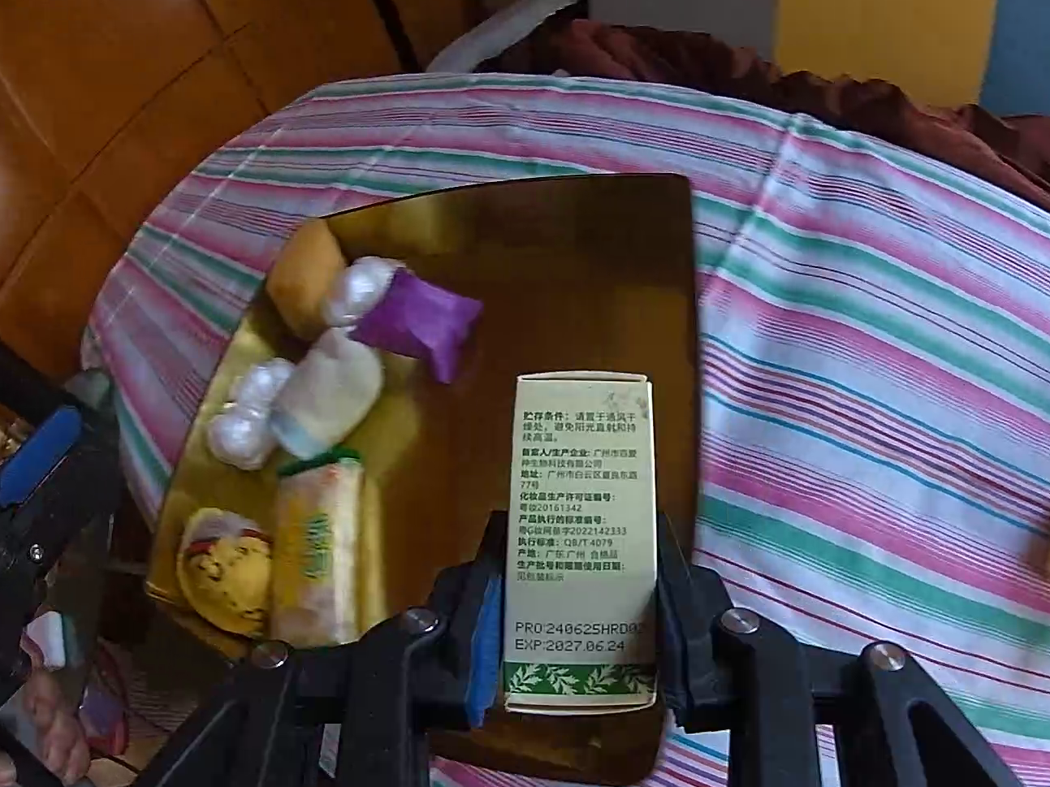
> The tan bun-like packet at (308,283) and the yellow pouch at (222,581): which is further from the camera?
the tan bun-like packet
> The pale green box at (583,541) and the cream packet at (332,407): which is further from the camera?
the cream packet
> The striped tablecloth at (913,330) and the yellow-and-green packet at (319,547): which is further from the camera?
the striped tablecloth
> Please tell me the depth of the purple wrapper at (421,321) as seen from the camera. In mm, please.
264 mm
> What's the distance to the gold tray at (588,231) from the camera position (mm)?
294 mm
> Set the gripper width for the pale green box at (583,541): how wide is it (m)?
0.030 m
